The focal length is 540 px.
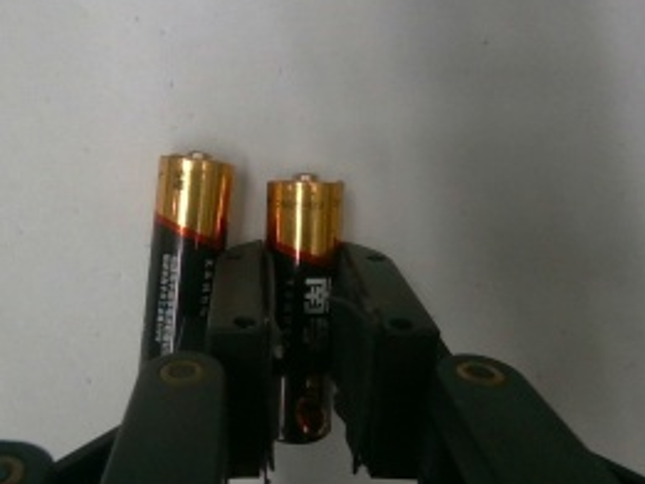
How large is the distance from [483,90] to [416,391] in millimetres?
69

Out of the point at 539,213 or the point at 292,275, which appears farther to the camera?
the point at 539,213

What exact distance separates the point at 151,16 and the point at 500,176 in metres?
0.077

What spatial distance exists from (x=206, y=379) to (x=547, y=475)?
3.7cm

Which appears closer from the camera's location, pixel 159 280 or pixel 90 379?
pixel 159 280

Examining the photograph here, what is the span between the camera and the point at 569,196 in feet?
0.395

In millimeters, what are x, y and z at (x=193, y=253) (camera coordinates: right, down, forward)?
(-21, 2, 85)

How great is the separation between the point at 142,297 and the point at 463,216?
0.227ft

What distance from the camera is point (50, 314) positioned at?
105 millimetres

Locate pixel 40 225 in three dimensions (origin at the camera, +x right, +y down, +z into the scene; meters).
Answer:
(-0.058, -0.003, 0.103)

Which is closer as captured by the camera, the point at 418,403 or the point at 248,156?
the point at 418,403

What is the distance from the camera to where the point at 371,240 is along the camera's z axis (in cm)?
11.5

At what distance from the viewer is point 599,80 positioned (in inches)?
4.67

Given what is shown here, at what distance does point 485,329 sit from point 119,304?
78 millimetres

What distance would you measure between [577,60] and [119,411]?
0.392ft

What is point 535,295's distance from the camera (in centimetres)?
12.1

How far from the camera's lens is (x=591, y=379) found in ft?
0.412

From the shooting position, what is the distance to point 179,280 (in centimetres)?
8.4

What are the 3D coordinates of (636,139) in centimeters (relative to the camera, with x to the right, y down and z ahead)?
(6.4, -2.1, 12.1)

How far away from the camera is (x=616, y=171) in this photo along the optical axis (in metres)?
0.121

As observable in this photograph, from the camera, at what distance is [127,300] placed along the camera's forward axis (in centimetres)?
10.8
